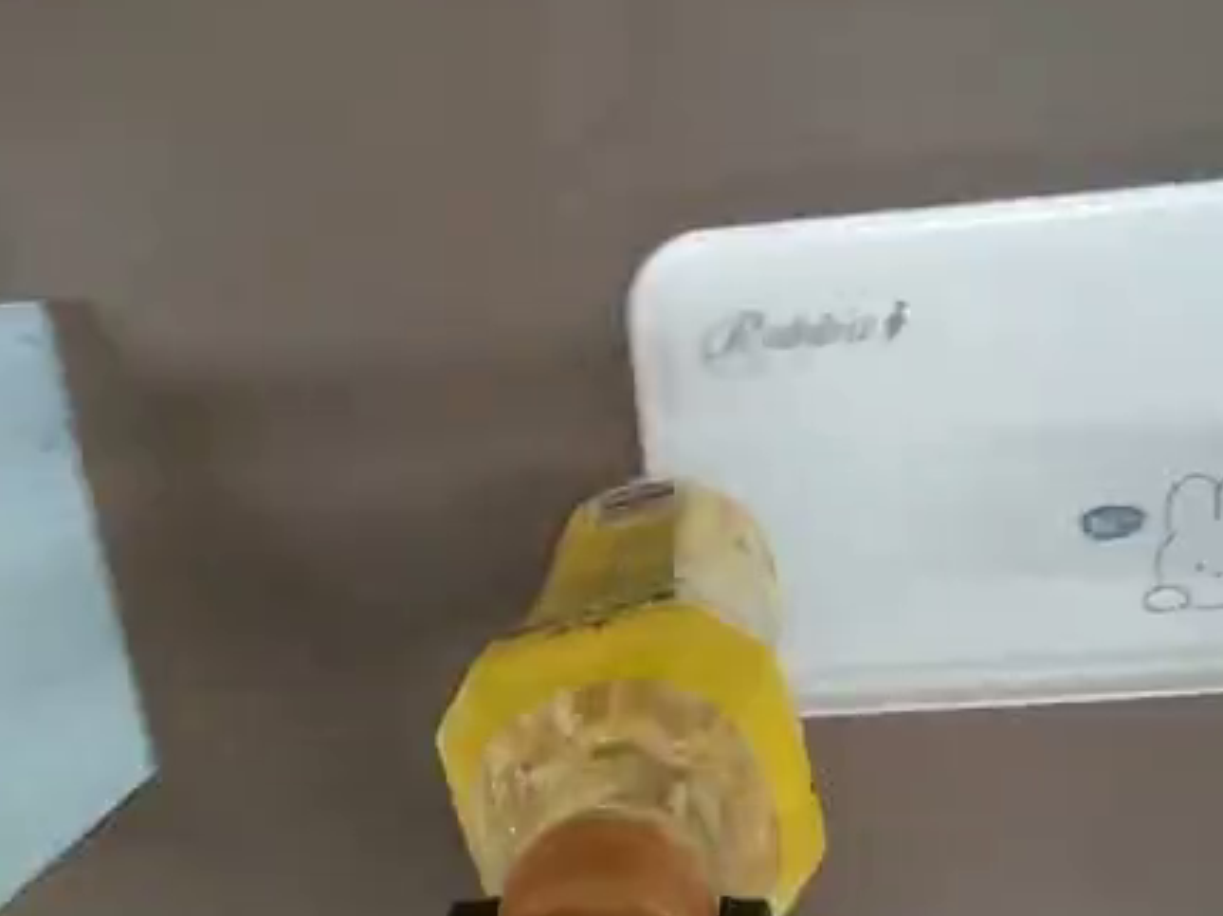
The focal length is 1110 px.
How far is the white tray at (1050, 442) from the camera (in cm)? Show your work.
Real span ≈ 22.0 cm
Edges: (1002, 204), (1050, 697)
Span in the image = √((1050 - 1002)² + (697 - 204)²) = 495 px
Depth = focal length · real span / span in the image = 1110 · 22.0 / 495 = 49.3 cm
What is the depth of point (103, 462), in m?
0.51
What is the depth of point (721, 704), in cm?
17.4
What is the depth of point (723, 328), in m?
0.47
